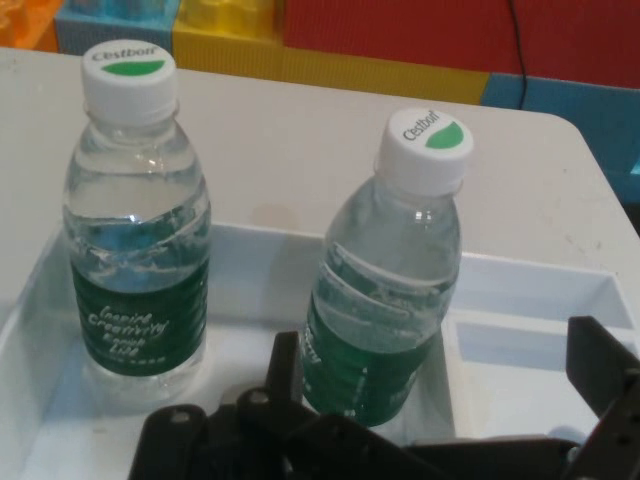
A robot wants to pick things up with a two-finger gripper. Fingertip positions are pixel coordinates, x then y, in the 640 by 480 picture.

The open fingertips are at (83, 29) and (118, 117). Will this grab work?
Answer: No

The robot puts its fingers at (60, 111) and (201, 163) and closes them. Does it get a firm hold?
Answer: Yes

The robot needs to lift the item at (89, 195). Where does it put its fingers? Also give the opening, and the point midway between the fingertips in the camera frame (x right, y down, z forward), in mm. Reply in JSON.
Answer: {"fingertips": [[51, 146], [211, 143]], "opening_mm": 57, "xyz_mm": [-70, -35, 228]}

